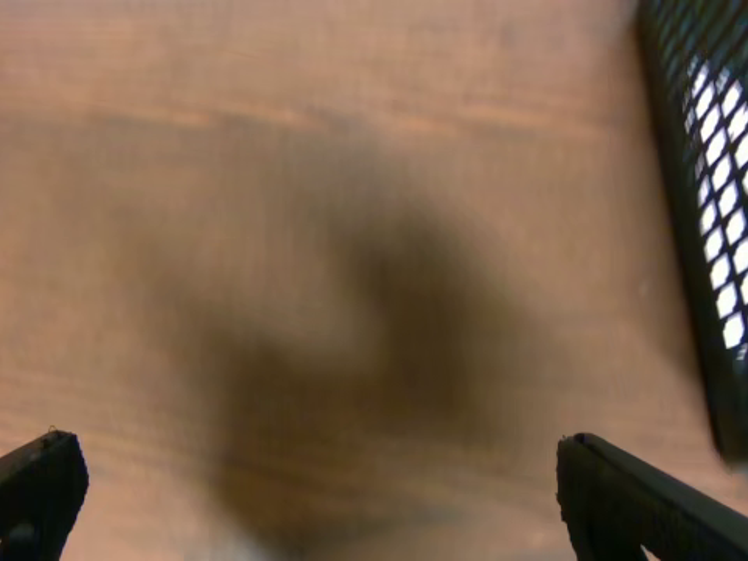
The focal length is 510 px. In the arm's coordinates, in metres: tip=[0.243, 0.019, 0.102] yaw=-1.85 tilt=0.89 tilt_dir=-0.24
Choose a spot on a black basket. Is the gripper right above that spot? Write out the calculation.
Black basket: at (722, 45)
Spot straight below the gripper: (325, 488)
Gap right in the picture: about 0.160 m
Gap up in the picture: about 0.159 m
Picture right, in the arm's axes = (cos(yaw), sin(yaw)) = (cos(-1.85), sin(-1.85)) = (-0.276, -0.961)
Picture up, in the arm's axes = (-sin(yaw), cos(yaw)) = (0.961, -0.276)
Move = gap right * picture right + gap up * picture up = 0.160 * (-0.276, -0.961) + 0.159 * (0.961, -0.276) = (0.109, -0.198) m
Goal = tip + move = (0.243, 0.019) + (0.109, -0.198) = (0.352, -0.179) m
Distance to move = sqrt(0.109^2 + (-0.198)^2) = 0.226 m
Lined up (within 0.02 m)? 0.226 >= 0.02, so no
